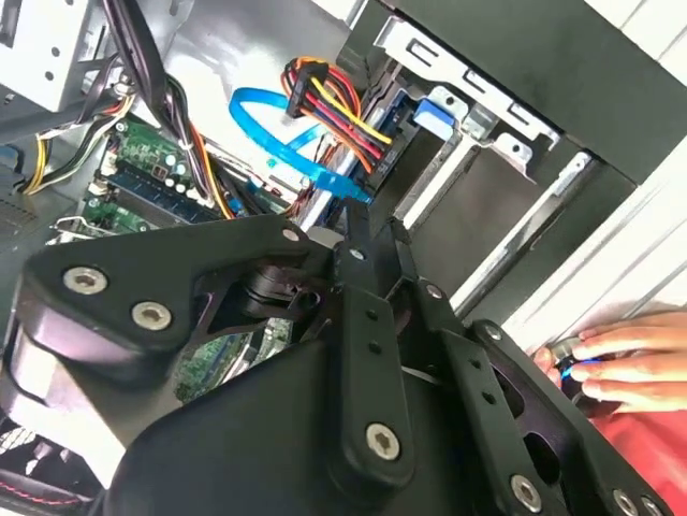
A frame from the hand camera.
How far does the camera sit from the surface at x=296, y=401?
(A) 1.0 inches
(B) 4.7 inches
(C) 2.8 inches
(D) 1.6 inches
C
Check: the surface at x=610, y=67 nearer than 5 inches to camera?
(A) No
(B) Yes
A
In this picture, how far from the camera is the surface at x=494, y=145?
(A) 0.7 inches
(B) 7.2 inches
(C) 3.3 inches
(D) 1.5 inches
B
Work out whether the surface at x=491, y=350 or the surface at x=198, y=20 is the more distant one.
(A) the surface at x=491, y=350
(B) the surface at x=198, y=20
B
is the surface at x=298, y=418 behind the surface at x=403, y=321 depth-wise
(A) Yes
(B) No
B
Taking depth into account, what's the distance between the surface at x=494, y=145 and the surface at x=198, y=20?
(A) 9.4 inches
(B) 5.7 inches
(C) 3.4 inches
A
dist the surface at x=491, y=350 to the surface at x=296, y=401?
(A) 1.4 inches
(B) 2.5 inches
B
